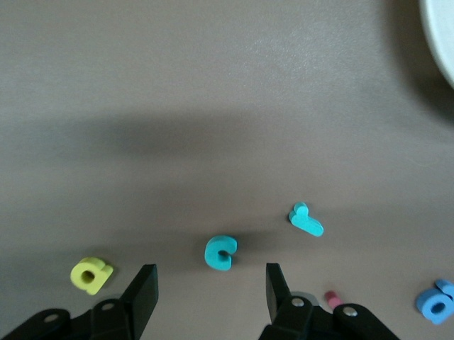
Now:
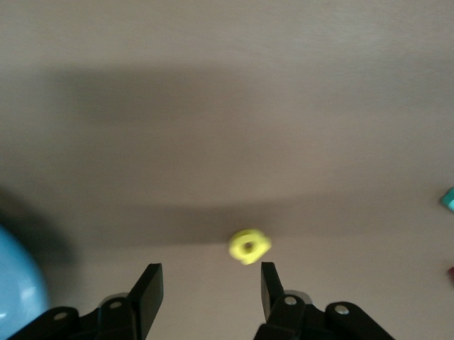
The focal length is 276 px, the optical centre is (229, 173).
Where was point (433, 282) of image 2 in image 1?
hidden
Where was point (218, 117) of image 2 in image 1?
[35, 147]
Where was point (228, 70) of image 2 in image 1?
[34, 102]
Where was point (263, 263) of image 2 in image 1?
on the gripper
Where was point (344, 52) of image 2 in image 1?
[140, 76]
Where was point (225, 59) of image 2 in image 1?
[29, 92]
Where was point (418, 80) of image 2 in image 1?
[224, 96]
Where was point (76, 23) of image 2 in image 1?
out of view
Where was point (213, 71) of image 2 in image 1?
[20, 104]
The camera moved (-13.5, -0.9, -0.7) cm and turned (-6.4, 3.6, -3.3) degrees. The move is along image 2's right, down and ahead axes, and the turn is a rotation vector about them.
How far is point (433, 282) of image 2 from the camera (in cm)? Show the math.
Same point in image 1: hidden, so can't triangulate
Estimated depth ≈ 24.2 cm
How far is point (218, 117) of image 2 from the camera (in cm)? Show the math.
Same point in image 1: (35, 147)
Lens distortion: small
Without the rotation = (35, 147) rotated by (6.4, -3.6, 3.3) degrees = (6, 101)
Parallax in x = 6 - 218 = -212 px
Pixels from centre = 6 - 229 = -223 px
Depth = (focal length · move right - pixels from centre · move ahead) / parallax = (276 · (-13.5) - (-223) · (-0.7)) / (-212) = (-3726 - 156.1) / (-212) = -3882.1 / (-212) = 18.3 cm
